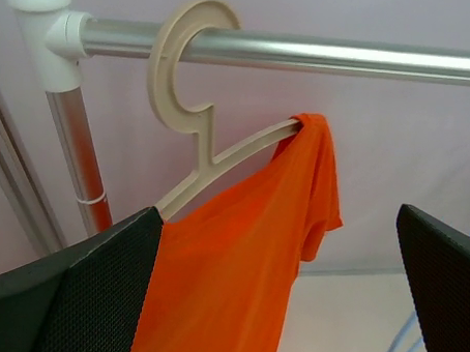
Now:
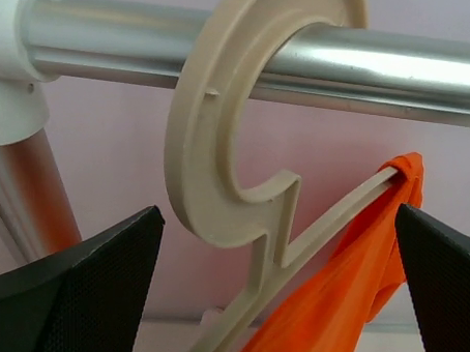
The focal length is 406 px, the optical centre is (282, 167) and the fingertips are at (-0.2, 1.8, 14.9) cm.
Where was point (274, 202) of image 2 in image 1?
[202, 118]
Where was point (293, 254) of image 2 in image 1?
[221, 159]
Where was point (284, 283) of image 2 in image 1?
[216, 176]
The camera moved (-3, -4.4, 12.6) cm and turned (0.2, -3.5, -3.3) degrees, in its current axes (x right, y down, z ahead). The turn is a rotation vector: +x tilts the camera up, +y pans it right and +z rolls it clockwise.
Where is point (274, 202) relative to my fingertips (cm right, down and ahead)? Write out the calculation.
In image 1: (202, 118)
Lens distortion: small
With the camera's turn undone = (202, 118) rotated by (-0.2, 3.5, 3.3) degrees = (230, 116)
Disparity in y = 116 - 202 = -86 px
Pixels from centre = 116 - 167 = -51 px
Depth = (focal length * move down - pixels from centre * move ahead) / disparity = (406 * (-4.4) - (-51) * 12.6) / (-86) = (-1786.4 - (-642.6)) / (-86) = -1143.8 / (-86) = 13.3 cm
Right of the camera = (x - centre x) * depth / focal length = (274 - 282) * 13.3 / 406 = -0.3 cm
Down from the camera = (y - centre y) * depth / focal length = (202 - 167) * 13.3 / 406 = 1.1 cm
From the fingertips = (right, down, depth) - fingertips = (-0.3, 1.1, 13.3) - (-0.2, 1.8, 14.9) = (-0.1, -0.7, -1.6) cm
Is that point where the fingertips would close? maybe
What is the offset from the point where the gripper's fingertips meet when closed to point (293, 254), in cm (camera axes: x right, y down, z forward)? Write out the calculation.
In image 1: (221, 159)
Lens distortion: small
With the camera's turn undone = (221, 159) rotated by (-0.2, 3.5, 3.3) degrees = (247, 158)
Disparity in y = 158 - 254 = -96 px
Pixels from centre = 158 - 167 = -9 px
Depth = (focal length * move down - pixels from centre * move ahead) / disparity = (406 * (-4.4) - (-9) * 12.6) / (-96) = (-1786.4 - (-113.4)) / (-96) = -1673 / (-96) = 17.4 cm
Right of the camera = (x - centre x) * depth / focal length = (293 - 282) * 17.4 / 406 = 0.5 cm
Down from the camera = (y - centre y) * depth / focal length = (254 - 167) * 17.4 / 406 = 3.7 cm
From the fingertips = (right, down, depth) - fingertips = (0.5, 3.7, 17.4) - (-0.2, 1.8, 14.9) = (0.7, 1.9, 2.5) cm
Is that point where the fingertips would close? no
